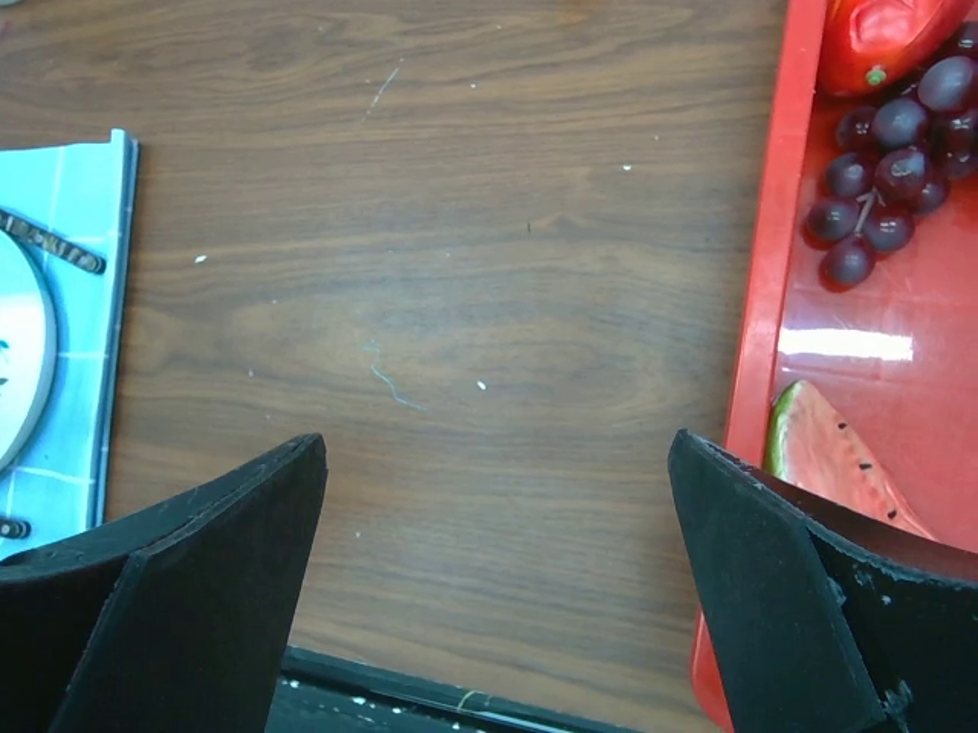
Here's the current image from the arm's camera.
Q: Looking at this frame, how far are the fingertips from the watermelon wedge?
A: Roughly 17.2 cm
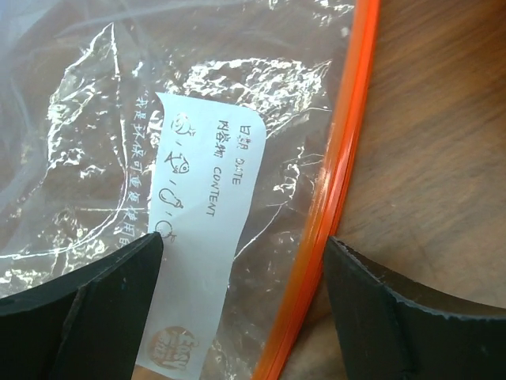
Q: Looking at this frame, how far are the fingertips from the orange-red zipper?
A: Roughly 4.4 cm
